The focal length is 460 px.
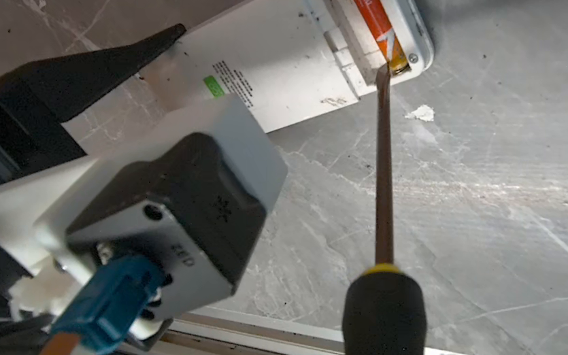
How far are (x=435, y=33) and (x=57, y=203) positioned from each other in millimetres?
139

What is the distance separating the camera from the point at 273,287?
0.294m

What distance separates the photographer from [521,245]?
19.1 centimetres

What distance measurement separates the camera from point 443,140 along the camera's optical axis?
0.193m

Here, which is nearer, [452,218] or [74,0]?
[452,218]

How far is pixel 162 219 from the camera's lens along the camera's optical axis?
105mm

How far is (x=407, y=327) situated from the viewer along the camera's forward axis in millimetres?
87

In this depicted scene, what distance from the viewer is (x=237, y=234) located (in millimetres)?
117

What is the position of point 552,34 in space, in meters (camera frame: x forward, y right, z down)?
(0.151, 0.100, -0.050)

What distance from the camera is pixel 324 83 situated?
0.195 metres

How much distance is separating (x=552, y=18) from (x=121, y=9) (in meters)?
0.228

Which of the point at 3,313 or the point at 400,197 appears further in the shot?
the point at 400,197

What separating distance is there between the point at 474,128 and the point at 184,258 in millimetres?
129

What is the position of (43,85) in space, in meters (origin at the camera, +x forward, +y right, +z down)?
(0.171, -0.077, -0.030)

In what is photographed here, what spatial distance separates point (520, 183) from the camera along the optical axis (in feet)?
0.591

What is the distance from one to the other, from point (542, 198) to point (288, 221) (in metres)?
0.137

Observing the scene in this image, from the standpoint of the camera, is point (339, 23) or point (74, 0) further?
point (74, 0)
